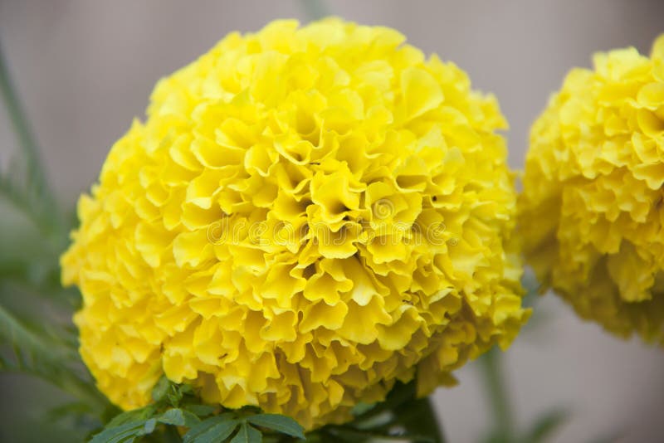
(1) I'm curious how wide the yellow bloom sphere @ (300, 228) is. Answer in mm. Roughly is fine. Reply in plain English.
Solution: Roughly 86 millimeters.
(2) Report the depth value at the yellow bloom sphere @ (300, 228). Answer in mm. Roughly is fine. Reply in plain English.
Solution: Roughly 196 millimeters from the viewpoint.
